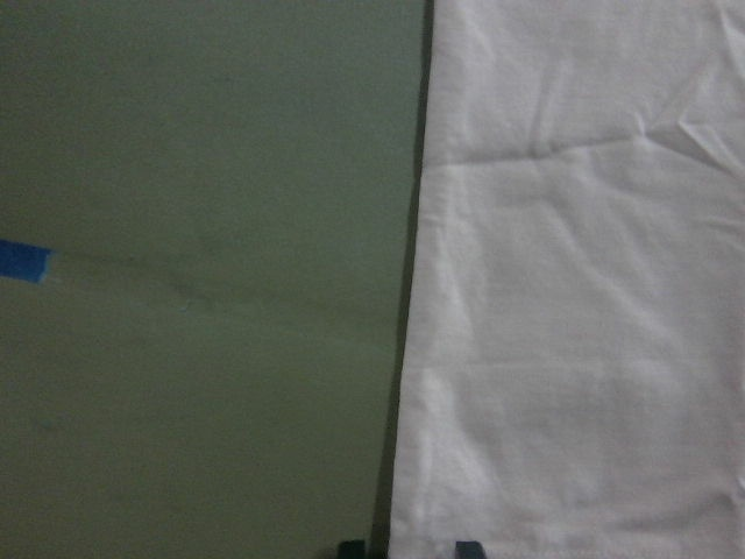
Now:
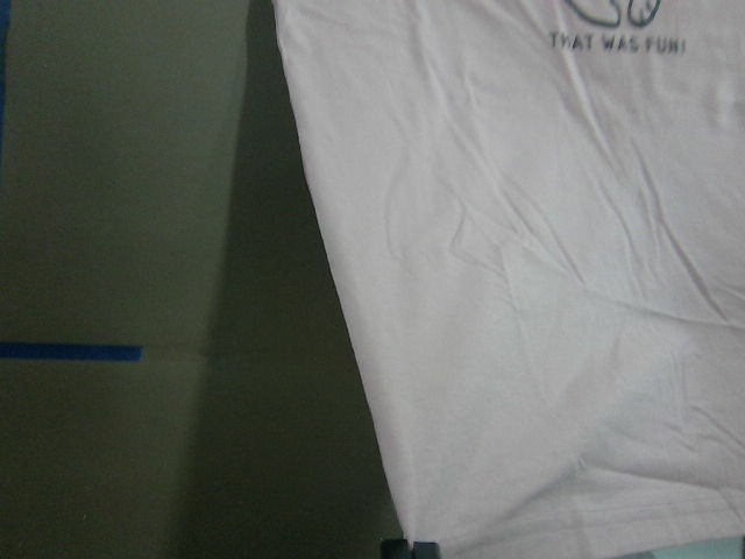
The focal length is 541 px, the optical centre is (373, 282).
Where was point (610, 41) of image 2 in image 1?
out of view
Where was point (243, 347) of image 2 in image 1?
[266, 289]
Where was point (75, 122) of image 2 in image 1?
out of view
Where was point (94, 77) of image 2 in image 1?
out of view
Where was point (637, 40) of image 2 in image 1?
out of view
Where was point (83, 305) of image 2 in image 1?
out of view
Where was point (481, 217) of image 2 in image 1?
out of view
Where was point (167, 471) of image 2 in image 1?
[59, 532]
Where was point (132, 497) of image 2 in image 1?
out of view
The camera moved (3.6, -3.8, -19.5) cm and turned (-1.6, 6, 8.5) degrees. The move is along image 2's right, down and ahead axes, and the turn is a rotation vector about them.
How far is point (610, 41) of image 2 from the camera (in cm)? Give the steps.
Match in image 1: out of view, so can't triangulate
Depth by eye ≈ 35.4 cm
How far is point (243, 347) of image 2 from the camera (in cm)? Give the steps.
Match in image 1: (266, 289)
Lens distortion: small
With the camera's turn undone = (266, 289) rotated by (1.6, -6, -8.5) degrees = (207, 294)
Parallax in y = 294 - 347 = -53 px
Pixels from centre = 294 - 282 = 12 px
Depth = (focal length * move down - pixels from centre * move ahead) / parallax = (541 * (-3.8) - 12 * (-19.5)) / (-53) = (-2055.8 - (-234)) / (-53) = -1821.8 / (-53) = 34.4 cm
